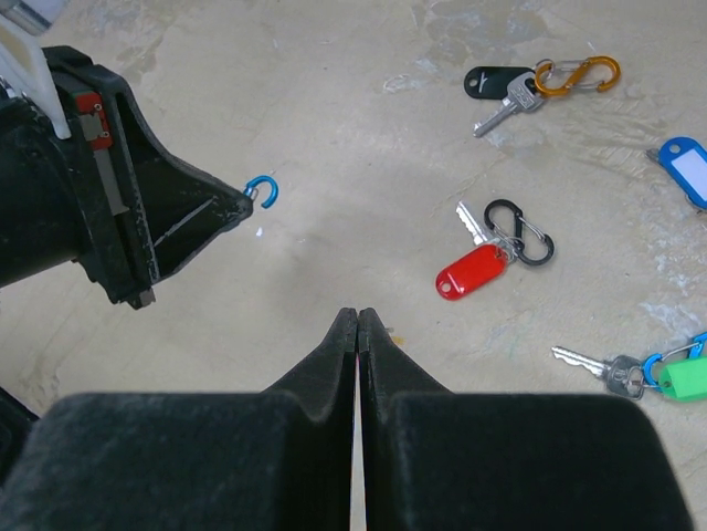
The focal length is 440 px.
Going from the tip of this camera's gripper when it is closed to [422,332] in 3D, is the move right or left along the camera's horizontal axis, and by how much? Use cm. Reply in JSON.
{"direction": "right", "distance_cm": 4.2}

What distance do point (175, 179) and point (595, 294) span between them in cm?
24.6

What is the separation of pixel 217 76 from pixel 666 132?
0.34m

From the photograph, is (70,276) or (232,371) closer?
(232,371)

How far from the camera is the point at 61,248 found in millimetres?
169

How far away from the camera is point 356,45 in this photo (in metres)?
0.33

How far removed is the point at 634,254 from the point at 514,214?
0.07 metres

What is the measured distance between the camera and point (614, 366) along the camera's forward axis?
9.99 inches

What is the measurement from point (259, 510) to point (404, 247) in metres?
0.28

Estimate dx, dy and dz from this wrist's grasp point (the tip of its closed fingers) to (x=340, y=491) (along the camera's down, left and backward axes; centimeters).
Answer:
(1.7, 0.2, 8.5)

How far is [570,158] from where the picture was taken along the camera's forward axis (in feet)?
0.90

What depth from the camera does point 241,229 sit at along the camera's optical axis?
341mm

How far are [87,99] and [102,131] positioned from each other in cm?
1.1

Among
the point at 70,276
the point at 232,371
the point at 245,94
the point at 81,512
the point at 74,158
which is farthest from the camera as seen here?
the point at 70,276

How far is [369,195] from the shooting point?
313mm

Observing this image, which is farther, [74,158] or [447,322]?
[447,322]

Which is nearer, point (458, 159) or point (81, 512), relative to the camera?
point (81, 512)

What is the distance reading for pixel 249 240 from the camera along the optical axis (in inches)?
13.30

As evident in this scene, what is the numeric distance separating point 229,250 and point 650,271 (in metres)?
0.29

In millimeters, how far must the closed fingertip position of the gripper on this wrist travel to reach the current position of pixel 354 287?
159

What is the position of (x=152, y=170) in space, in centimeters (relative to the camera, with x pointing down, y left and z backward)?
(-4.5, 9.4, -19.5)

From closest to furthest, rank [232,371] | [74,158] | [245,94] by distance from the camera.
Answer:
[74,158], [232,371], [245,94]

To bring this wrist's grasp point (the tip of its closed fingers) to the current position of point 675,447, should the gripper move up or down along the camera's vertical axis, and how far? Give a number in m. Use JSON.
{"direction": "down", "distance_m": 0.083}

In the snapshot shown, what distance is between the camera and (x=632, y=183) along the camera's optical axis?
26.3 centimetres

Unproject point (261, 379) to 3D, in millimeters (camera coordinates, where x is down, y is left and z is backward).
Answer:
(80, 74, -321)

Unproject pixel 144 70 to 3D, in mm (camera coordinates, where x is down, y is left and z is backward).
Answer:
(-183, 198, -392)

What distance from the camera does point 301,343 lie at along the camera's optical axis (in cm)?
31.5
